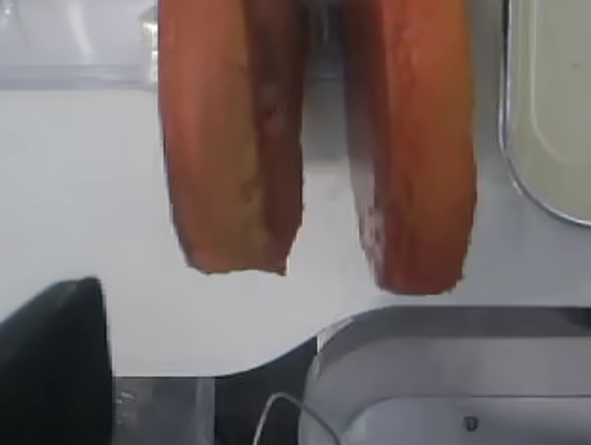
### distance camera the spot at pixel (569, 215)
Looks like 25.2 centimeters.

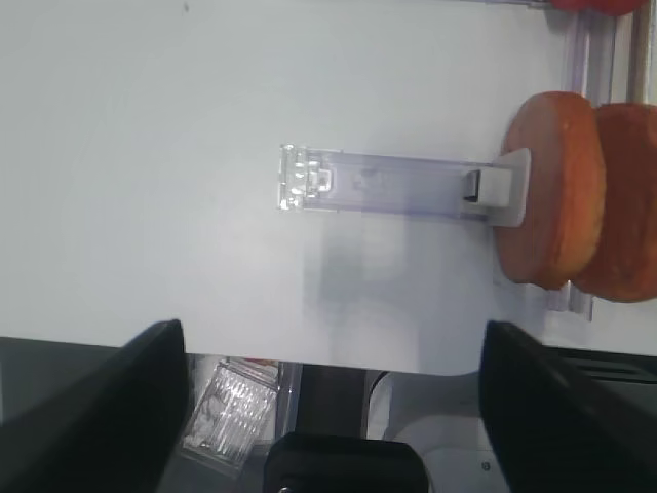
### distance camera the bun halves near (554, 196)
Looks like 21.3 centimeters.

